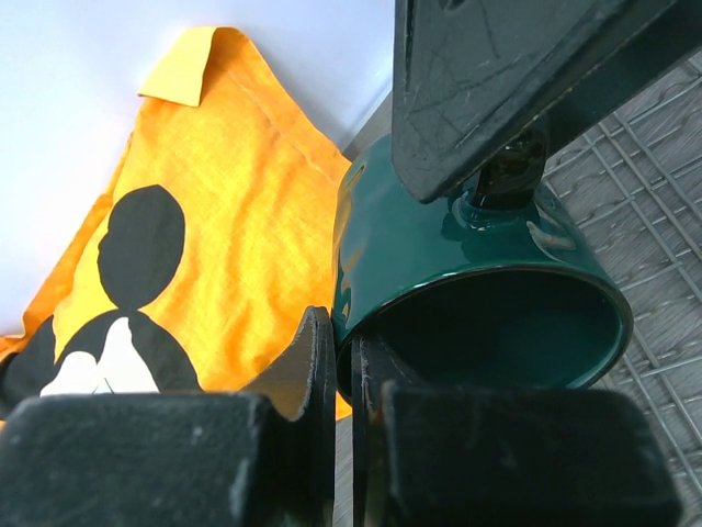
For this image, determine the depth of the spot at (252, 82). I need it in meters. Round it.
It's 0.47 meters away.
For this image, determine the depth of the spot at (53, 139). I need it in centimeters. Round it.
About 47 centimeters from the camera.
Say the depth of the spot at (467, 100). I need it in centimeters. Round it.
Its depth is about 7 centimeters.
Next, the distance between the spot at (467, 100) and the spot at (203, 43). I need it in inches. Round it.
Roughly 18 inches.
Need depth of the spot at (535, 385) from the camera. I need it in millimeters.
149 millimeters or so.
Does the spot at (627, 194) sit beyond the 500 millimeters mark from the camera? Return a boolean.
False
